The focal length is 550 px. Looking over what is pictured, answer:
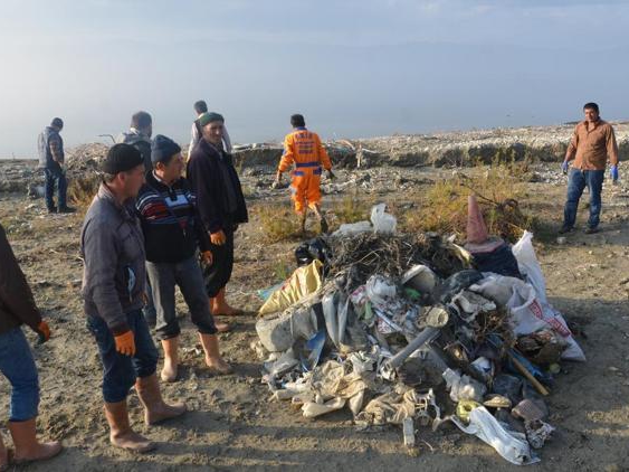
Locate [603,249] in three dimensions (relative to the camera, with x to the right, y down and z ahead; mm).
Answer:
(3250, 157, 6223)

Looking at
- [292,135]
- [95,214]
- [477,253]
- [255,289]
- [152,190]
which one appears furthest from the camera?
[292,135]

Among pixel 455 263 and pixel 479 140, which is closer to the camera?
pixel 455 263

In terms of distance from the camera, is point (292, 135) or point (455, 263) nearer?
point (455, 263)

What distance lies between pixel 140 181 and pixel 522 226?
5129 millimetres

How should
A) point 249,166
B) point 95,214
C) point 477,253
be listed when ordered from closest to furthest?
point 95,214 < point 477,253 < point 249,166

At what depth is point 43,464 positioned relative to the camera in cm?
309

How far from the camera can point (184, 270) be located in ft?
12.1

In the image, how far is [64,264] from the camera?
21.7ft

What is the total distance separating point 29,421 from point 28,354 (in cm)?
37

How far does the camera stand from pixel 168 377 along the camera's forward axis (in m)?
3.92

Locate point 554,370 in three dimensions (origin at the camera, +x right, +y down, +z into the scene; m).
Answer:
(1.68, 0.94, 3.86)

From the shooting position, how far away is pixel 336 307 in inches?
159

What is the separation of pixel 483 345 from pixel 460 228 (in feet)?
9.73

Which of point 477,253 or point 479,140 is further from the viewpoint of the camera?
point 479,140

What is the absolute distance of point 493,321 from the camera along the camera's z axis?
378cm

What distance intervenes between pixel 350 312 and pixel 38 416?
2204 millimetres

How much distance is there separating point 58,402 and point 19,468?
710mm

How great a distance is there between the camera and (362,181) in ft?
34.1

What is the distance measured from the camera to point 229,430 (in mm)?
3419

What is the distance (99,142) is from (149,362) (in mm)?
13011

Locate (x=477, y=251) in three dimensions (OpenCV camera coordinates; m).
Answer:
(1.37, 0.13, 4.65)

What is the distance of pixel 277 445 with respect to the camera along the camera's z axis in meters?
3.27
